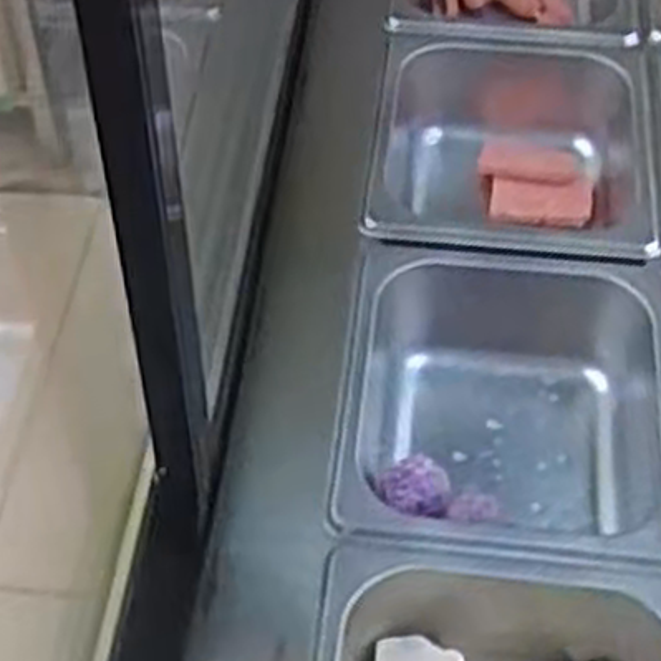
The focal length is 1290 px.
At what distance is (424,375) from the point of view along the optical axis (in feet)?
2.305

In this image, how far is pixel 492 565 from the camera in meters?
0.567

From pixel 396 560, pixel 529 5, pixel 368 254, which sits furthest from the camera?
pixel 529 5

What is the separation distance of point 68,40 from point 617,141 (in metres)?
1.186

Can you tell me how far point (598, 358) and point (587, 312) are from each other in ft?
0.086

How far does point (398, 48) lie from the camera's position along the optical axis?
81.6cm

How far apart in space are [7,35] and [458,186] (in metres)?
1.029

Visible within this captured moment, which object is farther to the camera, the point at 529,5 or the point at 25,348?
the point at 529,5

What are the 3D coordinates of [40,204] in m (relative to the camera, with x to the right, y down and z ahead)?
(-0.402, -0.174, 1.780)

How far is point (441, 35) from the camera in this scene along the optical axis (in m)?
0.818

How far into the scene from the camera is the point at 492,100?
82.1 cm

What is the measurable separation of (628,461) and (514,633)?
144mm

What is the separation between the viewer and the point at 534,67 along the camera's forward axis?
2.674 ft

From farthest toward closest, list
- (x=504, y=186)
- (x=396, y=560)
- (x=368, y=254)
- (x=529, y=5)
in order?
(x=529, y=5) > (x=504, y=186) > (x=368, y=254) > (x=396, y=560)

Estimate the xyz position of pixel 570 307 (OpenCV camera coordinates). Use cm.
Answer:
(12.7, -1.3, 68.6)

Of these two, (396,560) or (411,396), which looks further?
(411,396)

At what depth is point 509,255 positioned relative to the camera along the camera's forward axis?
685mm

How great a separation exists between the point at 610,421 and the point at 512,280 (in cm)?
9.2

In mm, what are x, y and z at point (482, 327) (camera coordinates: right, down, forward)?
(81, -2, 696)

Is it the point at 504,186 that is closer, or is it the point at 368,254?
the point at 368,254

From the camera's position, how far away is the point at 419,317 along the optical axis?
695 mm

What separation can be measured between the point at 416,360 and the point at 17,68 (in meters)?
1.154

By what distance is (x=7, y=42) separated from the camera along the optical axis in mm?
1665
